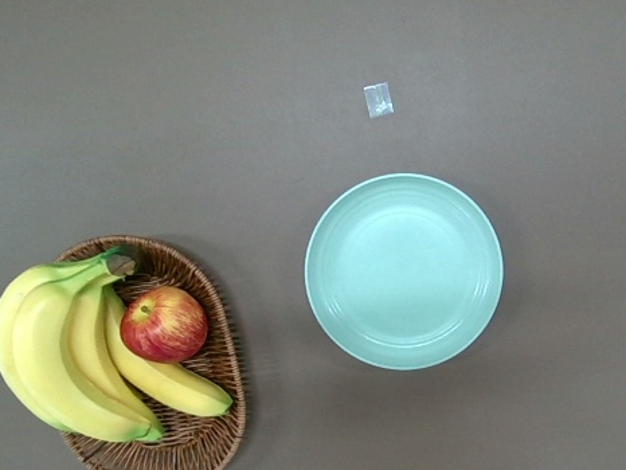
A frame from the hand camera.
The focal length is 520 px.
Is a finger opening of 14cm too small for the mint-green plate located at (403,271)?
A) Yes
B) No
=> A
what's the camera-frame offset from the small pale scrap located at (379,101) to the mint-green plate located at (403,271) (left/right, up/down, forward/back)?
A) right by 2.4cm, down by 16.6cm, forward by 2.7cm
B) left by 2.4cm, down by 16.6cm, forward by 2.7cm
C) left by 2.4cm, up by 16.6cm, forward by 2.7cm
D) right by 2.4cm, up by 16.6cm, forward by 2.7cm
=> A
